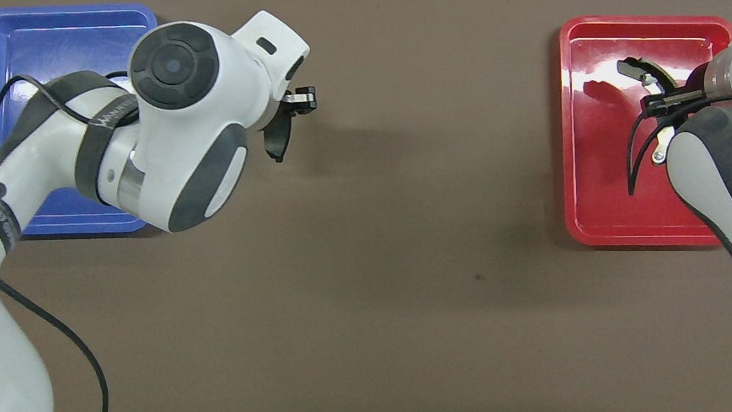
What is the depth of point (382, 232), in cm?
84.2
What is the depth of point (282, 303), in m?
0.833
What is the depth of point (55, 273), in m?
0.837
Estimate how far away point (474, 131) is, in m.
0.857
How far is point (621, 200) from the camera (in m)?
0.842
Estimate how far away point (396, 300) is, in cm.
83.3
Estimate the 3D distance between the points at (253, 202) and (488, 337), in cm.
39.0
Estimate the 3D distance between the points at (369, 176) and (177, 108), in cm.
44.6
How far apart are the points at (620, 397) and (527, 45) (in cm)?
52.2
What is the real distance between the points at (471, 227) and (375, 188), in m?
0.152
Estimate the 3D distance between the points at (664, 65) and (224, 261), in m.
0.715
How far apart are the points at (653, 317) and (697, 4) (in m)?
0.471
